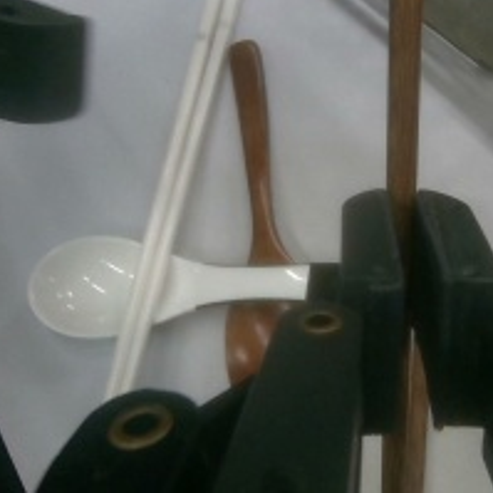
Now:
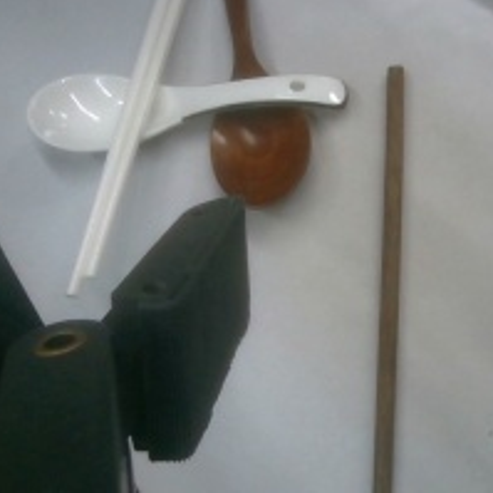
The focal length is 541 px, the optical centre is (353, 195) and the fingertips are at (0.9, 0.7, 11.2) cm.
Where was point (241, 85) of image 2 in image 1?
[259, 272]
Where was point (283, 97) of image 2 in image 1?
[304, 299]
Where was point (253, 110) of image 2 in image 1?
[272, 306]
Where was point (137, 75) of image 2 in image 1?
[149, 240]
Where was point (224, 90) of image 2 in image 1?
[241, 276]
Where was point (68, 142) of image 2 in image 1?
[74, 325]
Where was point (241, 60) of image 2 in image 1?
[260, 238]
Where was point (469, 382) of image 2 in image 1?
out of view
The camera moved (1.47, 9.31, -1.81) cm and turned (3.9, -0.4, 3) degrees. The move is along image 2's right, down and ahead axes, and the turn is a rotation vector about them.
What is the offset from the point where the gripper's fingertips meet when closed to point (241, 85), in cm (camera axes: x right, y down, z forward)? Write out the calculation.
Match in image 1: (259, 272)
Lens distortion: small
Corrected for the turn = (259, 272) rotated by (-3.9, 0.4, -3) degrees = (267, 315)
Disparity in y = 315 − 85 = 230 px
Pixels from centre = 315 − 195 = 120 px
Depth = (focal length × move down − pixels from centre × move ahead) ÷ disparity = (541 × 9.31 − 120 × (-1.81)) ÷ 230 = (5036.71 − (-217.2)) ÷ 230 = 5253.91 ÷ 230 = 22.8 cm
Right of the camera = (x − centre x) × depth ÷ focal length = (241 − 353) × 22.8 ÷ 541 = -4.7 cm
Down from the camera = (y − centre y) × depth ÷ focal length = (85 − 195) × 22.8 ÷ 541 = -4.6 cm
From the fingertips = (right, down, depth) − fingertips = (-4.7, -4.6, 22.8) − (0.9, 0.7, 11.2) = (-5.6, -5.3, 11.6) cm
Between the fingers? no
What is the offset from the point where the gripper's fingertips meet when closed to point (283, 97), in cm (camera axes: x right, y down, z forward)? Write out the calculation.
Match in image 1: (304, 299)
Lens distortion: small
Corrected for the turn = (304, 299) rotated by (-3.9, 0.4, -3) degrees = (314, 340)
Disparity in y = 340 − 97 = 243 px
Pixels from centre = 340 − 195 = 145 px
Depth = (focal length × move down − pixels from centre × move ahead) ÷ disparity = (541 × 9.31 − 145 × (-1.81)) ÷ 243 = (5036.71 − (-262.45)) ÷ 243 = 5299.16 ÷ 243 = 21.8 cm
Right of the camera = (x − centre x) × depth ÷ focal length = (283 − 353) × 21.8 ÷ 541 = -2.8 cm
Down from the camera = (y − centre y) × depth ÷ focal length = (97 − 195) × 21.8 ÷ 541 = -3.9 cm
From the fingertips = (right, down, depth) − fingertips = (-2.8, -3.9, 21.8) − (0.9, 0.7, 11.2) = (-3.7, -4.6, 10.6) cm
Between the fingers? no
